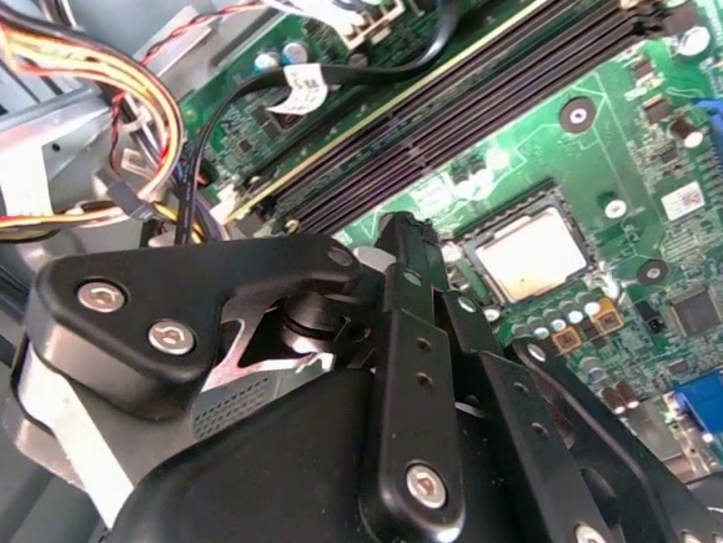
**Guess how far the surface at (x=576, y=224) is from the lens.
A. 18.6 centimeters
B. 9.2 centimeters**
A

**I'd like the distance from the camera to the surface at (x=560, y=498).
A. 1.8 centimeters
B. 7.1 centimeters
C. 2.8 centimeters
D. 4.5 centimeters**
B

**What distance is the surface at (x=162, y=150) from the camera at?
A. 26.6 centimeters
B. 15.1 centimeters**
B

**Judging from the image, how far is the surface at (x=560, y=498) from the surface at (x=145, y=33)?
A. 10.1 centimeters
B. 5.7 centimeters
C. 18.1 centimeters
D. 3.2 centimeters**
C

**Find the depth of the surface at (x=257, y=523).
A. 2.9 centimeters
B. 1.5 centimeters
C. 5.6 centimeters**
C

